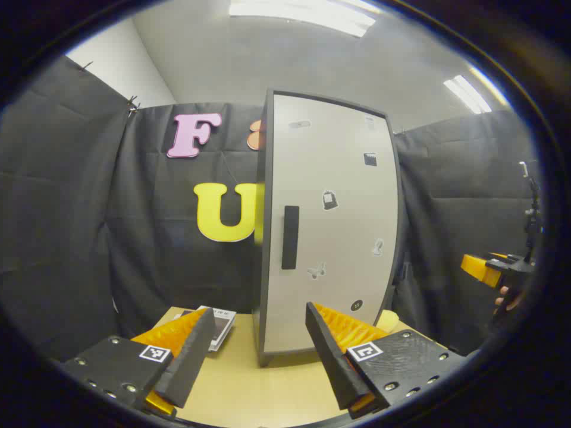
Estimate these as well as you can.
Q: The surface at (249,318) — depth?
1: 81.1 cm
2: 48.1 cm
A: 1
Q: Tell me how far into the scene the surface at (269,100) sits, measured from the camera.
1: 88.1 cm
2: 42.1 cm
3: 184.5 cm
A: 2
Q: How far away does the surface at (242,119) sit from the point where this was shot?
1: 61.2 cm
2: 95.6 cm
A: 2
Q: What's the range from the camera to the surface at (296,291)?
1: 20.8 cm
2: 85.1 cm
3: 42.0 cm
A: 3
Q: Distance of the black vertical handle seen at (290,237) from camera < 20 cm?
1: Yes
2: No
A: 2
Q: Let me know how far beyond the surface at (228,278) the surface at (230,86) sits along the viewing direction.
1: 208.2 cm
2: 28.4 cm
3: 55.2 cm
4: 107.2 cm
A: 4
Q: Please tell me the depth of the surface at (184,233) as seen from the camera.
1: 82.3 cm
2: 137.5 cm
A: 1
